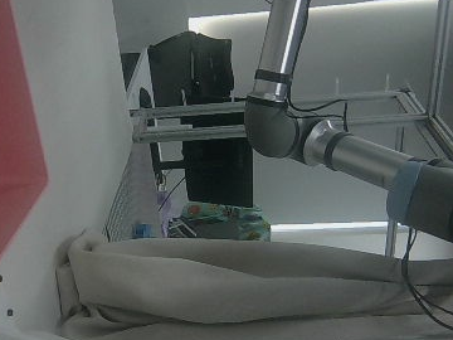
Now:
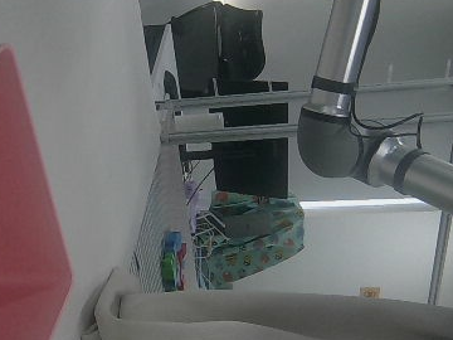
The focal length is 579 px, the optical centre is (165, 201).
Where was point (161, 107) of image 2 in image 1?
[135, 114]
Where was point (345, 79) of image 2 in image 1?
[282, 71]
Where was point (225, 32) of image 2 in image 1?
[198, 58]
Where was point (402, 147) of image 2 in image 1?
[330, 130]
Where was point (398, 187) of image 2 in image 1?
[328, 164]
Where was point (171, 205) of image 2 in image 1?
[143, 200]
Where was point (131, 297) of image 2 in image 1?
[100, 245]
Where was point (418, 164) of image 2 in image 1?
[343, 143]
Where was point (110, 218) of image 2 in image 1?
[83, 185]
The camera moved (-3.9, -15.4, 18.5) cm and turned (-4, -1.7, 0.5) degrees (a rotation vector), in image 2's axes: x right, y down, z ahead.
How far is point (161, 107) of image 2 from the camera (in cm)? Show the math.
Same point in image 1: (135, 114)
Lens distortion: small
With the camera's turn undone = (135, 114) rotated by (4, 1.7, -0.5) degrees = (151, 72)
Shift in y = 72 − 107 = -35 px
Pixels from centre = 72 − 201 = -129 px
Depth = (focal length × move down − pixels from centre × move ahead) / shift = (579 × (-15.4) − (-129) × 18.5) / (-35) = (-8916.6 − (-2386.5)) / (-35) = -6530.1 / (-35) = 186.6 cm
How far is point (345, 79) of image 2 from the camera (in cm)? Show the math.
Same point in image 1: (282, 71)
Lens distortion: small
With the camera's turn undone = (282, 71) rotated by (4, 1.7, -0.5) degrees = (301, 26)
Shift in y = 26 − 79 = -53 px
Pixels from centre = 26 − 201 = -175 px
Depth = (focal length × move down − pixels from centre × move ahead) / shift = (579 × (-15.4) − (-175) × 18.5) / (-53) = (-8916.6 − (-3237.5)) / (-53) = -5679.1 / (-53) = 107.2 cm
